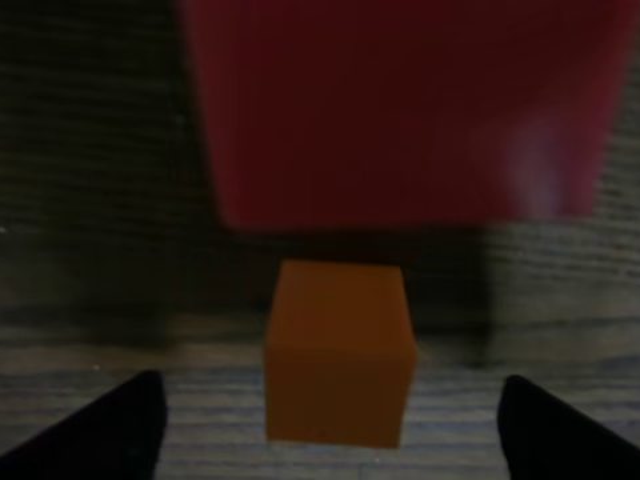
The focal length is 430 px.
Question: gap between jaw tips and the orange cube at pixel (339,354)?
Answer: Roughly 1.2 inches

